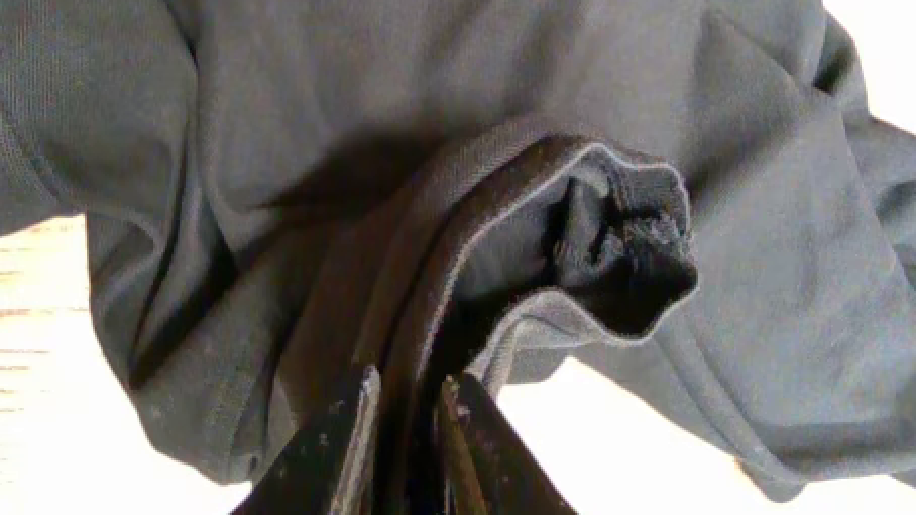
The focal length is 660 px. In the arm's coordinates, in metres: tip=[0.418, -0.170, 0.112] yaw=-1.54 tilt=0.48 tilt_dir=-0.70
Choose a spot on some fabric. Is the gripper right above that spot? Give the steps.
Fabric: at (408, 53)
Spot straight below the gripper: (300, 251)
Offset right in the image ≈ 0.035 m
Offset up in the image ≈ 0.056 m
Image right, in the arm's axes = (cos(yaw), sin(yaw)) = (cos(-1.54), sin(-1.54)) = (0.031, -1.000)
Image up, in the arm's axes = (-sin(yaw), cos(yaw)) = (1.000, 0.031)
Move = offset right × image right + offset up × image up = 0.035 × (0.031, -1.000) + 0.056 × (1.000, 0.031) = (0.057, -0.033) m
Goal = tip + move = (0.418, -0.170) + (0.057, -0.033) = (0.475, -0.203) m
Distance to move = √(0.057² + (-0.033)²) = 0.066 m
Lined up (within 0.02 m)? 0.066 ≥ 0.02, so no
